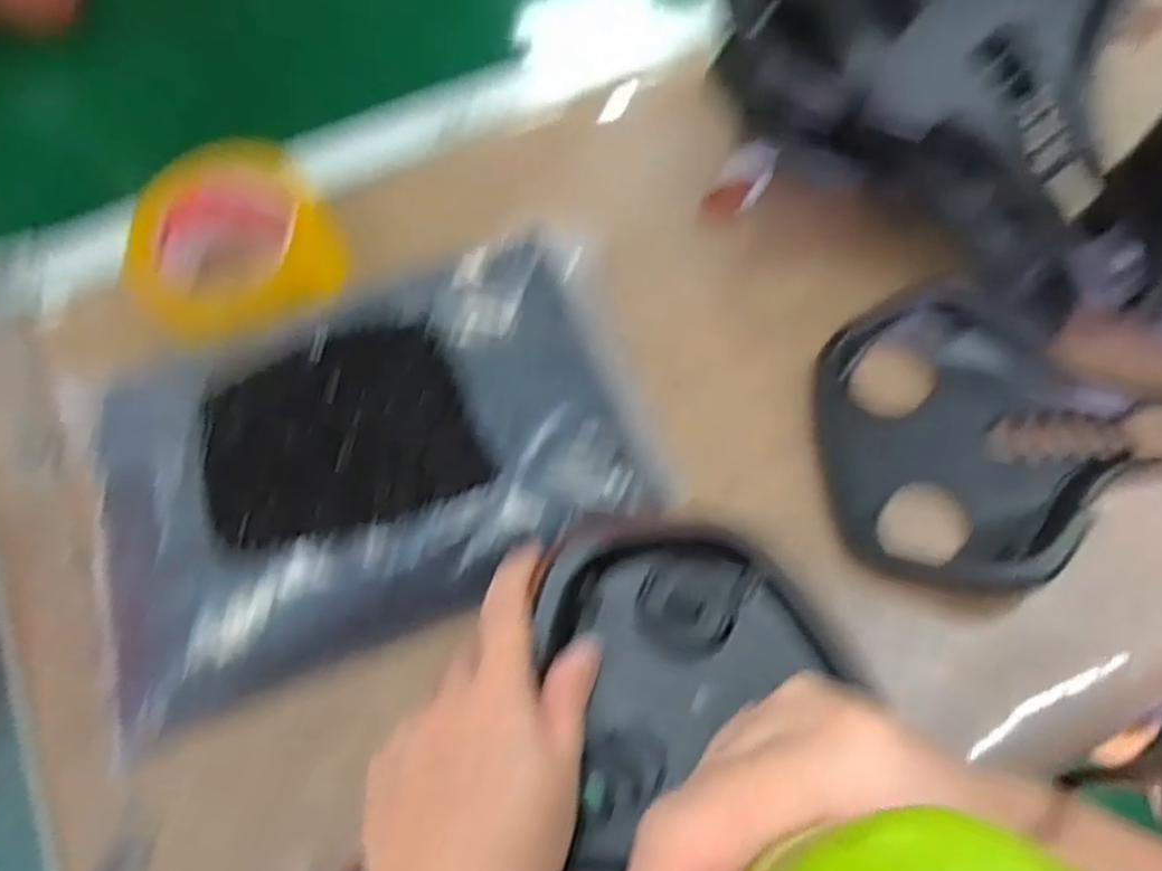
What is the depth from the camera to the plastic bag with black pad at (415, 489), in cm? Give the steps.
Opposite edges: (108, 578), (608, 367)
Actual size across the line of sight ≈ 27.7 cm
Size in pixels = √((608 - 108)² + (578 - 367)²) = 543 px
Focal length ≈ 850 px
Distance from the camera = focal length · actual size / size in pixels = 850 · 27.7 / 543 = 43.4 cm
